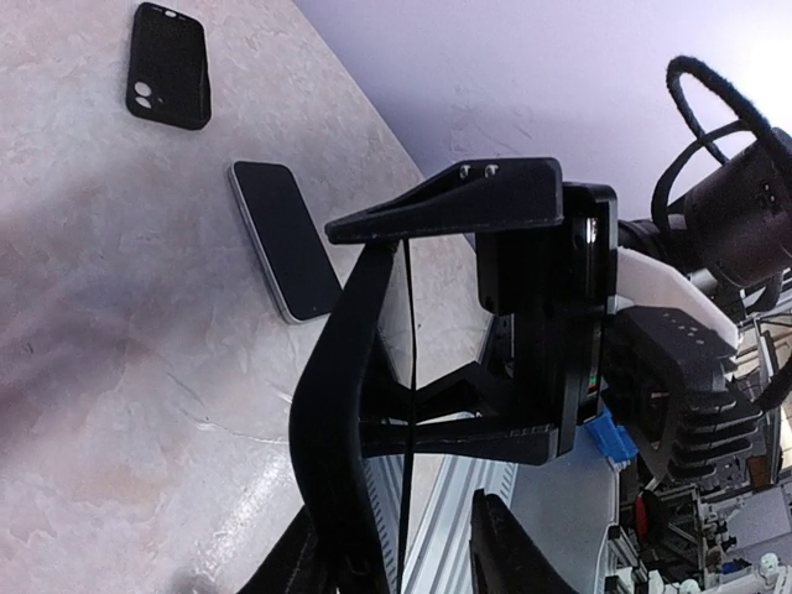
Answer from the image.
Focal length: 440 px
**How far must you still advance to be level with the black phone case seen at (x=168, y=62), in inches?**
The black phone case seen at (x=168, y=62) is 12.0 inches ahead.

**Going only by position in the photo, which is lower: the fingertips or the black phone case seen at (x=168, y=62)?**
The fingertips are lower in the photo.

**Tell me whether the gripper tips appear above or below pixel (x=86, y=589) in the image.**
In the image, the gripper tips are above pixel (x=86, y=589).

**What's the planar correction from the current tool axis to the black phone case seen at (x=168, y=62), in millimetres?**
In the tool frame, pointing the fingers straight at the black phone case seen at (x=168, y=62) calls for a shift of 199 millimetres left and 136 millimetres up.

